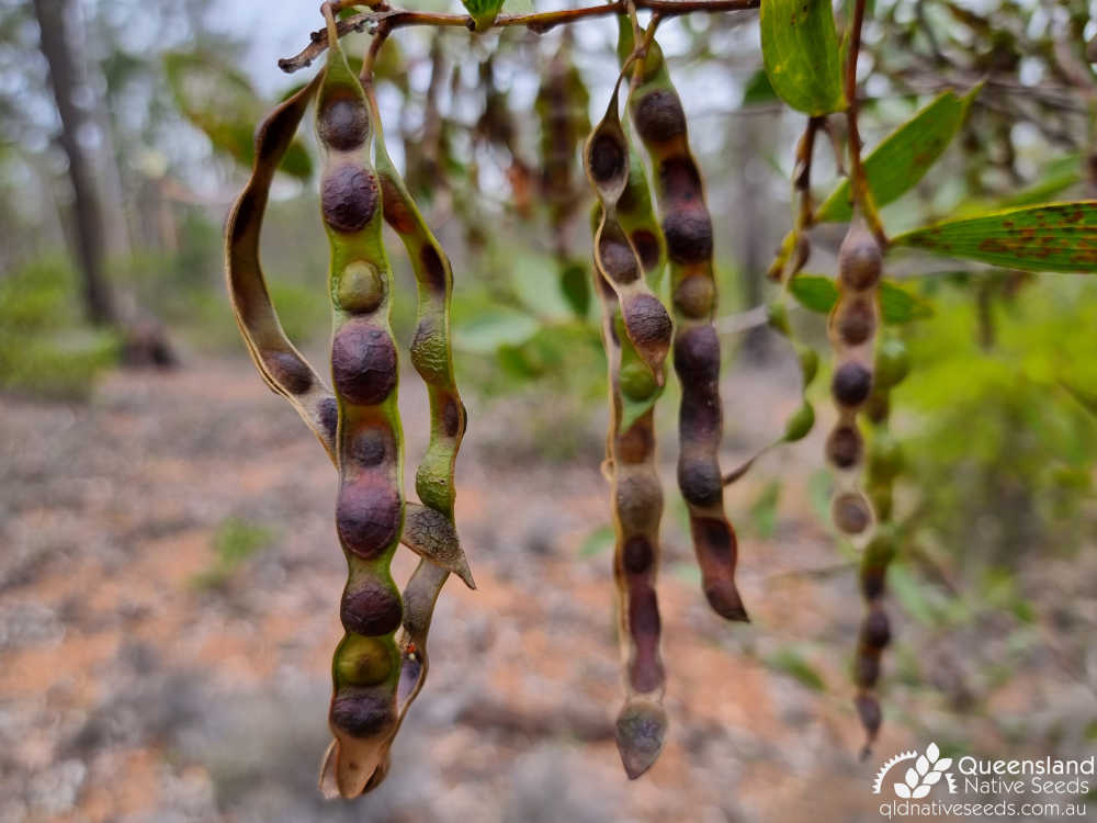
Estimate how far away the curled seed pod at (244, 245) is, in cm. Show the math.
Edge pixels: (314, 78), (333, 462)
Real size ≈ 4.8 cm
Size in the image = √((333 − 314)² + (462 − 78)²) = 384 px
Focal length ≈ 800 px
Distance = focal length × real size / size in the image = 800 × 4.8 / 384 = 10.0 cm
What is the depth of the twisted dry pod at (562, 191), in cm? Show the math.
Edge pixels: (569, 32), (569, 306)
Real size ≈ 8.2 cm
Size in the image = 306 − 32 = 274 px
Distance = focal length × real size / size in the image = 800 × 8.2 / 274 = 23.9 cm
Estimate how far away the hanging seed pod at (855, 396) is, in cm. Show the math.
Edge pixels: (859, 215), (846, 535)
Real size ≈ 5.0 cm
Size in the image = √((859 − 846)² + (535 − 215)²) = 320 px
Distance = focal length × real size / size in the image = 800 × 5.0 / 320 = 12.5 cm
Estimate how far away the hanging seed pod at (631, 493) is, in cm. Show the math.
Edge pixels: (613, 219), (639, 778)
Real size ≈ 8.0 cm
Size in the image = √((639 − 613)² + (778 − 219)²) = 560 px
Distance = focal length × real size / size in the image = 800 × 8.0 / 560 = 11.4 cm
